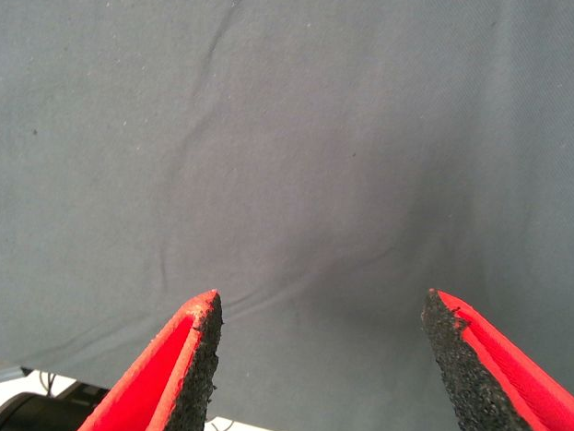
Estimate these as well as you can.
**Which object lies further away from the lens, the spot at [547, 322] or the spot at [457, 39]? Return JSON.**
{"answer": "spot at [547, 322]"}

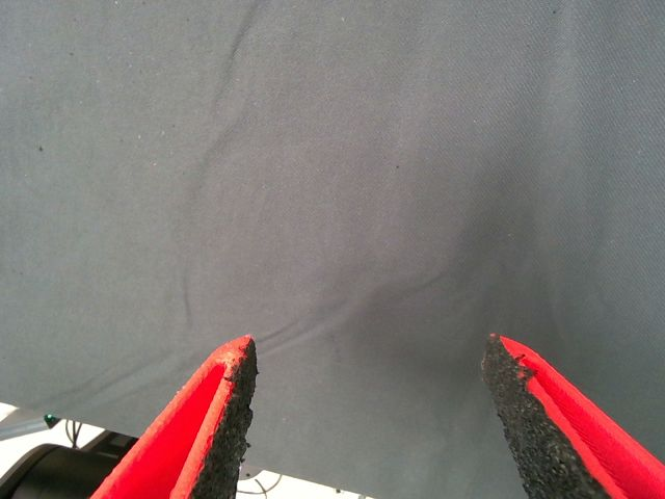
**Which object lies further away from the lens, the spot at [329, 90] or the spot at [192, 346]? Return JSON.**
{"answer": "spot at [192, 346]"}

